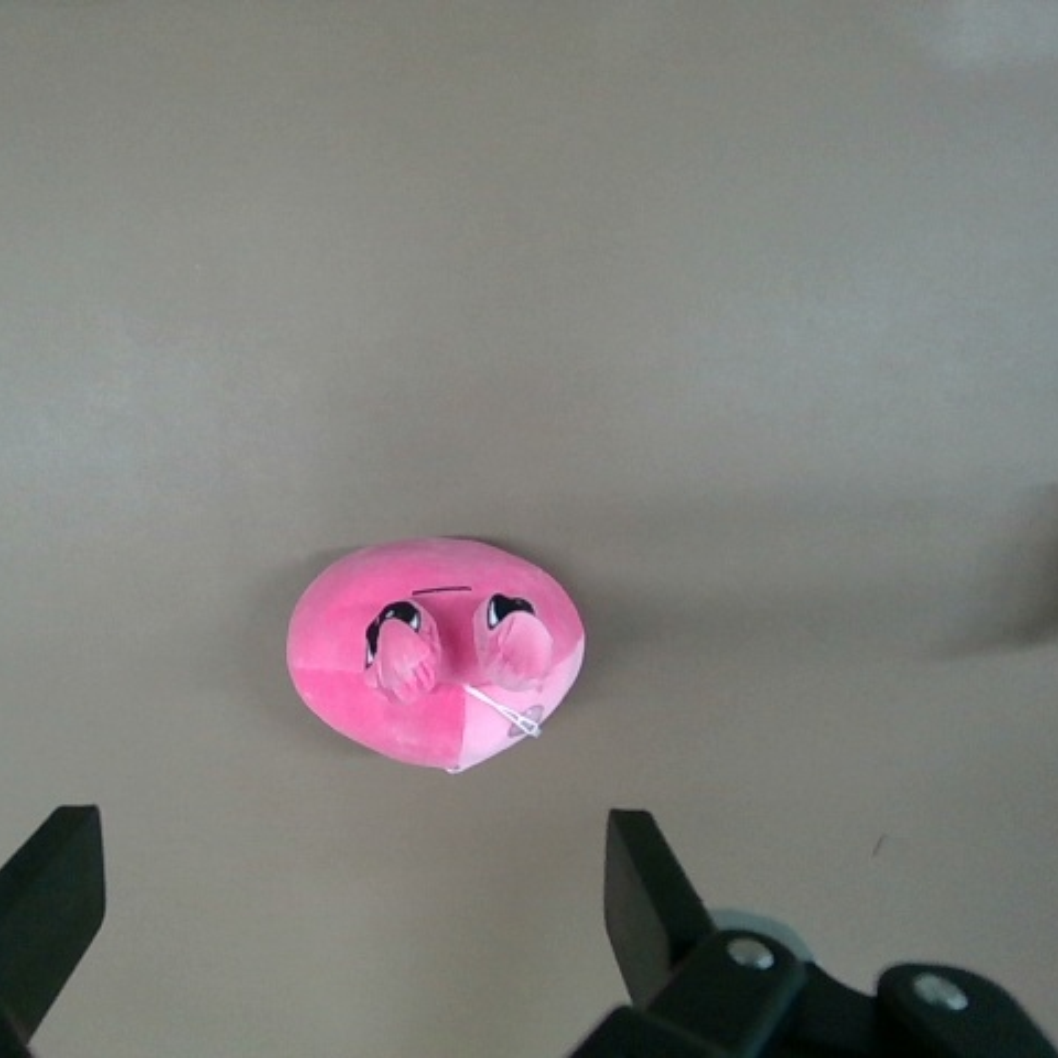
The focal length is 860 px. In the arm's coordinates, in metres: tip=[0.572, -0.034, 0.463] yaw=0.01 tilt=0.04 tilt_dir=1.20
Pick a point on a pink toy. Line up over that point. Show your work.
Pink toy: at (461, 677)
Going straight down, the gripper lands at: (386, 588)
Offset right in the picture ≈ 0.046 m
Offset up in the picture ≈ -0.040 m
Picture right, in the arm's axes = (cos(yaw), sin(yaw)) = (cos(0.01), sin(0.01)) = (1.000, 0.010)
Picture up, in the arm's axes = (-sin(yaw), cos(yaw)) = (-0.010, 1.000)
Move = offset right · picture right + offset up · picture up = 0.046 · (1.000, 0.010) + (-0.040) · (-0.010, 1.000) = (0.046, -0.040) m
Goal = tip + move = (0.572, -0.034) + (0.046, -0.040) = (0.618, -0.074) m
Distance to move = √(0.046² + (-0.040)²) = 0.061 m
Lined up before moving (within 0.02 m)? 0.061 ≥ 0.02, so no
